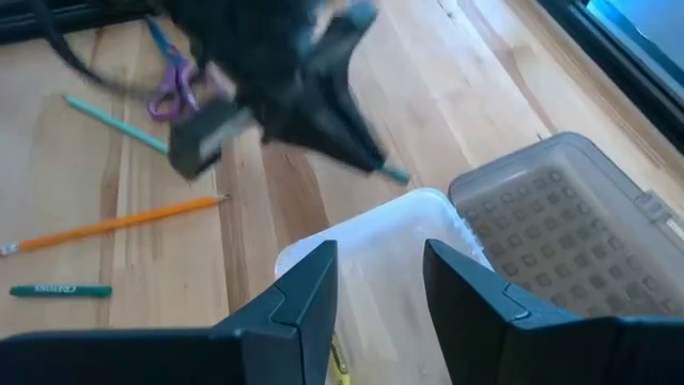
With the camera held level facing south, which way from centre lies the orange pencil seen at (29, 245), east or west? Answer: East
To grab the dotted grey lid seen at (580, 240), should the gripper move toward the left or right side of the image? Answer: Right
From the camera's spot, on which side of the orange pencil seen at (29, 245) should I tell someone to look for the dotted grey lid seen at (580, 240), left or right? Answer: Right
